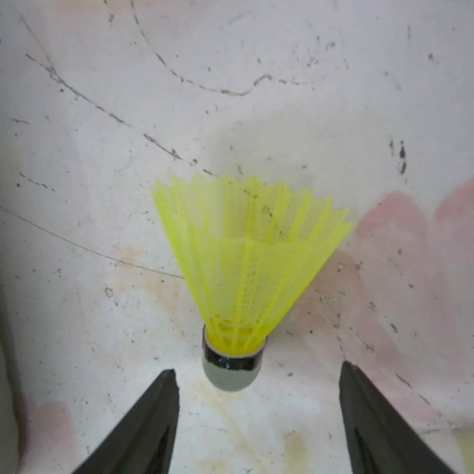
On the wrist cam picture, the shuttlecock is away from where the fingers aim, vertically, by 3 cm up.
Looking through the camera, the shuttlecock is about 12 cm away.
